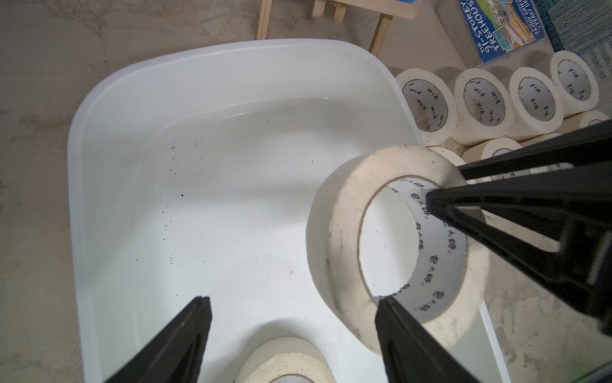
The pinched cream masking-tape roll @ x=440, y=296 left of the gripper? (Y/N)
N

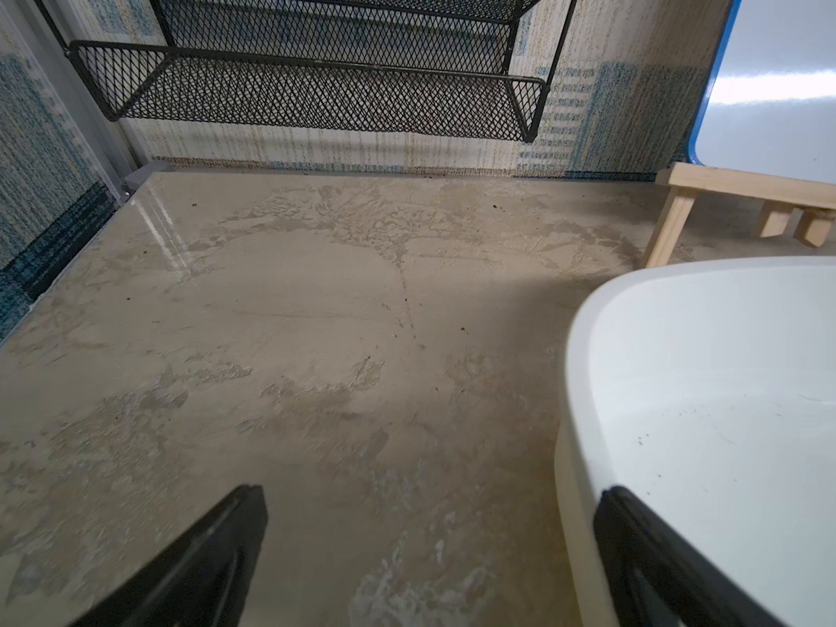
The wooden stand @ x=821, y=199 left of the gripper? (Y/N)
N

